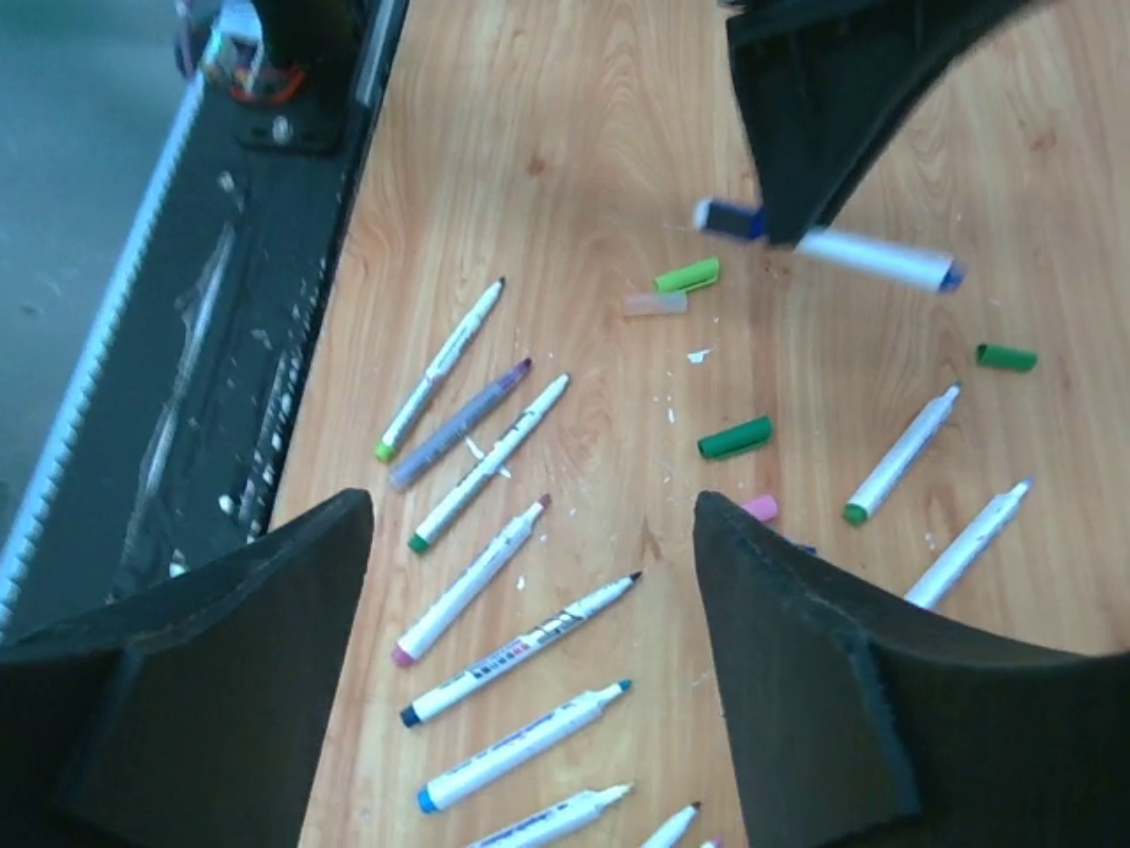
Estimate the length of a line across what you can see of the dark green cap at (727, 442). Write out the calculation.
Physical span ≈ 4.2 cm
Edges: (699, 452), (771, 428)
Apparent span = √((771 - 699)² + (452 - 428)²) = 76 px
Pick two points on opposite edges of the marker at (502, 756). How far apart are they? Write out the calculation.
Physical span ≈ 11.0 cm
Edges: (421, 804), (630, 683)
Apparent span = √((630 - 421)² + (804 - 683)²) = 241 px
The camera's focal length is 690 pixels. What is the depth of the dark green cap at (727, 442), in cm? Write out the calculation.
Depth = focal length × physical span / apparent span = 690 × 4.2 / 76 = 38.1 cm
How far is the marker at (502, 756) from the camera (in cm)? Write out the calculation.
Depth = focal length × physical span / apparent span = 690 × 11.0 / 241 = 31.5 cm
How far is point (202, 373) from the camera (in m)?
0.400
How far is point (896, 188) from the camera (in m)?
0.455
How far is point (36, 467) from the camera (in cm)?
37.6
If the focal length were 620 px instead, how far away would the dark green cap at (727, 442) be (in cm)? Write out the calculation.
Depth = focal length × physical span / apparent span = 620 × 4.2 / 76 = 34.3 cm
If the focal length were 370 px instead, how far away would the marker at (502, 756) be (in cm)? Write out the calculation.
Depth = focal length × physical span / apparent span = 370 × 11.0 / 241 = 16.9 cm
